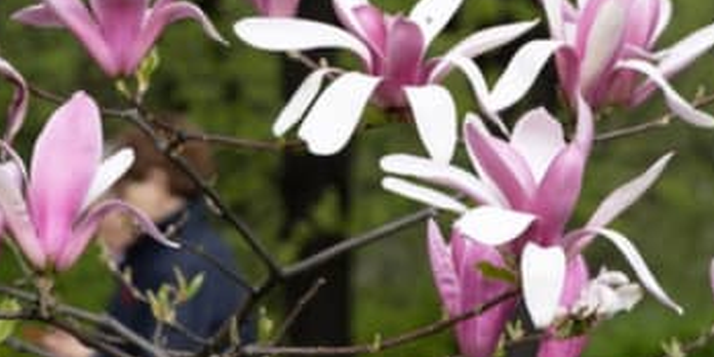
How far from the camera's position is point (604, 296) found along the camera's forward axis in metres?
4.27

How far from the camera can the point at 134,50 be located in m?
4.51

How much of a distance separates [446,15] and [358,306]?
28195 millimetres

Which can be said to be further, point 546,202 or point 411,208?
point 411,208

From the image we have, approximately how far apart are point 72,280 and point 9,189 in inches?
850

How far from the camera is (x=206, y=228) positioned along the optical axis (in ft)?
35.6

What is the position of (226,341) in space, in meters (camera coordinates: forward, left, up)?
(6.46, 0.19, -0.23)

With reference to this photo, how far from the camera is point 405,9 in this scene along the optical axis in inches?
881

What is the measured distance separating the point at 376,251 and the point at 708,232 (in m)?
12.4

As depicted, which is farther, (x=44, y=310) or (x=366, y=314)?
(x=366, y=314)

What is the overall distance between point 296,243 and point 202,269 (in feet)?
39.3

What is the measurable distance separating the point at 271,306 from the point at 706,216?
2659 centimetres

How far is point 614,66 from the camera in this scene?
459cm

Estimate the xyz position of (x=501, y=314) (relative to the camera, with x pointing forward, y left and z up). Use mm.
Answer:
(4496, -143, -135)

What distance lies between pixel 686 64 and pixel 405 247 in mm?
40830

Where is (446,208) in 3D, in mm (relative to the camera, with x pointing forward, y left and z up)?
(4148, -81, -27)

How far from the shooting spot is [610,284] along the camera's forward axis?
4.35 metres

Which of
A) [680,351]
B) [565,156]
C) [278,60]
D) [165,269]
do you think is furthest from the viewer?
[278,60]

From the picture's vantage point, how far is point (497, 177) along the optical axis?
417 cm

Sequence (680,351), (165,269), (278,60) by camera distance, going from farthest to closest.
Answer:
(278,60) → (165,269) → (680,351)

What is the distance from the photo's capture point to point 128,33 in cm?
451

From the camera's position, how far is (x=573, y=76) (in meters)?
4.60
